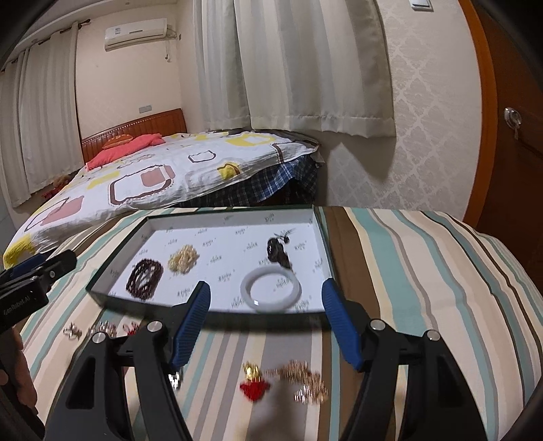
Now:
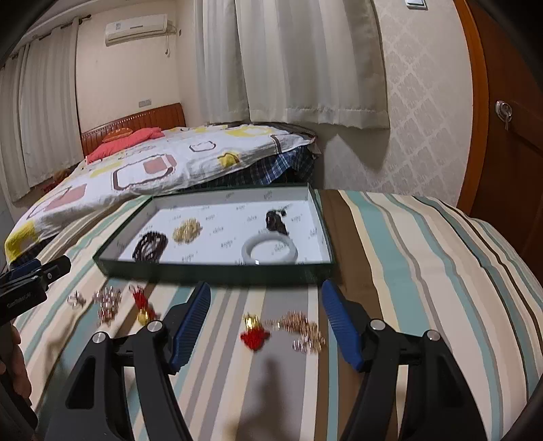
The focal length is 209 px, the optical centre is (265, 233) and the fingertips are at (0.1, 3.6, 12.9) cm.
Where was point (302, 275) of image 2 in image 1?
[305, 320]
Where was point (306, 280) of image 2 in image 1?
[310, 324]
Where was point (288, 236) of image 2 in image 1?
[291, 270]
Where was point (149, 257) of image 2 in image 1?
[143, 290]
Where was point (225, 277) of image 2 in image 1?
[223, 319]
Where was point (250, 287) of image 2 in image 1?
[250, 330]
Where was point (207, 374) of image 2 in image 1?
[207, 420]
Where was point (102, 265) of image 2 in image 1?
[95, 296]
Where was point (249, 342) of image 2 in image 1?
[249, 393]
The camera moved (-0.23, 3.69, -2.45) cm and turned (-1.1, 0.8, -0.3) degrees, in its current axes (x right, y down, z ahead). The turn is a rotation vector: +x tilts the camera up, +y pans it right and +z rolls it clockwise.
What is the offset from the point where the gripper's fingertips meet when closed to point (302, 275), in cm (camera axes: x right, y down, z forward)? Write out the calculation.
Match in image 1: (305, 320)
Lens distortion: too large to triangulate
Depth by eye ~ 21.0 cm
Right of the camera ~ 3.8 cm
Down from the camera ~ 4.4 cm
From the fingertips = (right, down, depth) - fingertips = (3.8, 4.4, 21.0) - (0.1, 3.6, 12.9) = (3.7, 0.8, 8.1) cm
If I closed now, would that point be between the fingertips? no
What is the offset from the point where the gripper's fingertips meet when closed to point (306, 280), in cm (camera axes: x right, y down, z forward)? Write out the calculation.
Match in image 1: (310, 324)
Lens distortion: too large to triangulate
Depth by eye ~ 21.4 cm
Right of the camera ~ 4.4 cm
Down from the camera ~ 5.0 cm
From the fingertips = (right, down, depth) - fingertips = (4.4, 5.0, 21.4) - (0.1, 3.6, 12.9) = (4.3, 1.4, 8.5) cm
If I closed now, would that point be between the fingertips? no
